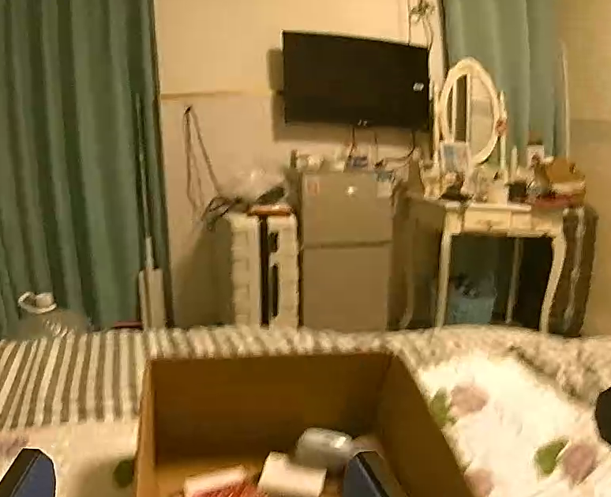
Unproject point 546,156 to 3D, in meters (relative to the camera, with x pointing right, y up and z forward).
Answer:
(1.389, 0.558, 2.498)

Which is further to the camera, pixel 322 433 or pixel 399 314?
pixel 399 314

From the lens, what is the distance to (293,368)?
1.301 feet

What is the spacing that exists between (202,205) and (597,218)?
2.012m

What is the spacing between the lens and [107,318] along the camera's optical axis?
221.5 cm

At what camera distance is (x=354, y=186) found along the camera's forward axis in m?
1.963

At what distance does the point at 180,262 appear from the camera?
2.239 m

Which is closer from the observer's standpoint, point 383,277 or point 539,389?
point 539,389

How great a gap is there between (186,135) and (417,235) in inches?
45.73

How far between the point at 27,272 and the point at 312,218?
1.384m

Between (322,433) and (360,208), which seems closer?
(322,433)

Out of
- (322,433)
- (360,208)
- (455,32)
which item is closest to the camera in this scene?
(322,433)

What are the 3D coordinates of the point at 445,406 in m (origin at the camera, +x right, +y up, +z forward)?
(0.155, -0.160, 0.485)

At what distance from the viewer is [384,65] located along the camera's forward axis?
2.200 m

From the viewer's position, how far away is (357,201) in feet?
6.495

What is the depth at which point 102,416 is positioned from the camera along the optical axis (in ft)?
1.368

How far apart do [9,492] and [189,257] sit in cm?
221.8

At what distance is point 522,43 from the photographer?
7.644 feet

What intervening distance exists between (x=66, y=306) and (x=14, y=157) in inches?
30.78

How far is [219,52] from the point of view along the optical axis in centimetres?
209.8

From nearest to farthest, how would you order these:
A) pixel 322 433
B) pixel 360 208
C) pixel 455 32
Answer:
pixel 322 433 → pixel 360 208 → pixel 455 32

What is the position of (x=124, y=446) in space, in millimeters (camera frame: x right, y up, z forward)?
(-160, -177, 388)

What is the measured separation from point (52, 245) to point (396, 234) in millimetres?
1651
